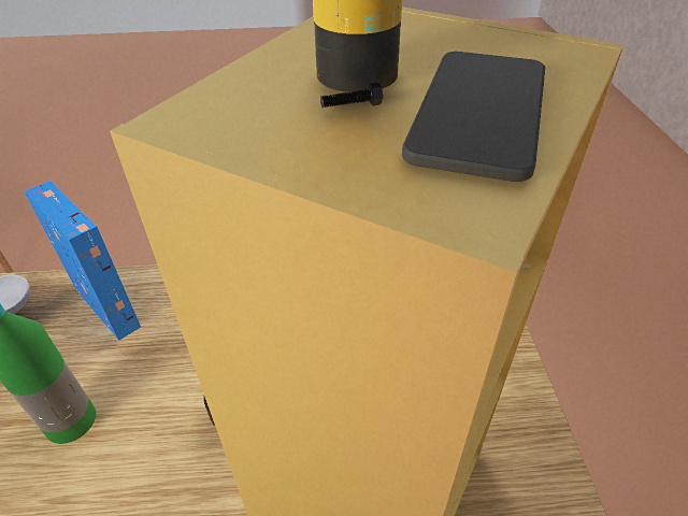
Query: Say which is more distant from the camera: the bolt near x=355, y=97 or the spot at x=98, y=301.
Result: The spot at x=98, y=301 is deeper.
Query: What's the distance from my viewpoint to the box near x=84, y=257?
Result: 92.4 cm.
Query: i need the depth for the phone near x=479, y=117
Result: Depth: 31.9 cm.
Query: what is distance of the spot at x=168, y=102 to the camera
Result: That's 35.6 cm.
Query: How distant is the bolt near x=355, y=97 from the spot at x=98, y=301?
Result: It comes to 84.4 cm.
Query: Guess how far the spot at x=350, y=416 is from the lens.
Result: About 39.8 cm from the camera.
